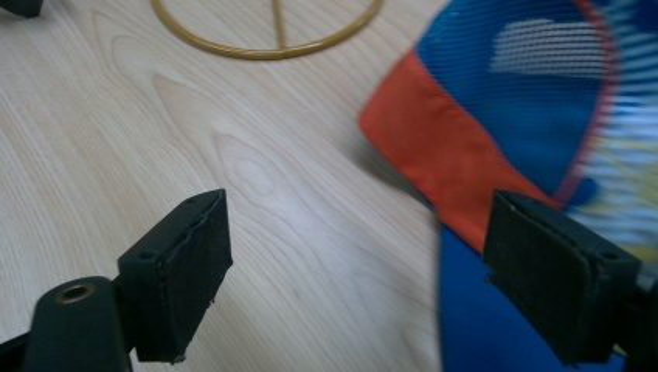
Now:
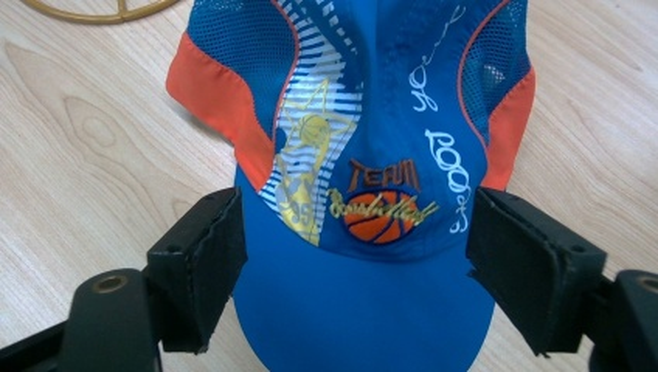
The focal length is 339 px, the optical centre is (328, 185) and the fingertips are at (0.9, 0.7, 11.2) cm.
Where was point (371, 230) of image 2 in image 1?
out of view
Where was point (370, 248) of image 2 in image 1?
out of view
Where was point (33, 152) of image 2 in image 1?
[174, 196]
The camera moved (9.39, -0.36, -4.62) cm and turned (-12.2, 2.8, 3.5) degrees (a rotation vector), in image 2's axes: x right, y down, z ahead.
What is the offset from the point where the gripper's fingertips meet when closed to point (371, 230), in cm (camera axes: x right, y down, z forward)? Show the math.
In image 1: out of view, so can't triangulate
Estimated depth ≈ 14.0 cm
Right of the camera = (x - centre x) · depth / focal length = (371 - 328) · 14.0 / 339 = 1.8 cm
Down from the camera = (y - centre y) · depth / focal length = (230 - 185) · 14.0 / 339 = 1.9 cm
From the fingertips = (right, down, depth) - fingertips = (1.8, 1.9, 14.0) - (0.9, 0.7, 11.2) = (0.9, 1.2, 2.8) cm
If I closed now, would that point be between the fingertips? no
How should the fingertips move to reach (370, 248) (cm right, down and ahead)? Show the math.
In image 1: out of view, so can't triangulate
Estimated depth ≈ 14.9 cm
Right of the camera = (x - centre x) · depth / focal length = (370 - 328) · 14.9 / 339 = 1.8 cm
Down from the camera = (y - centre y) · depth / focal length = (248 - 185) · 14.9 / 339 = 2.8 cm
From the fingertips = (right, down, depth) - fingertips = (1.8, 2.8, 14.9) - (0.9, 0.7, 11.2) = (0.9, 2.1, 3.7) cm
If I closed now, would that point be between the fingertips? no
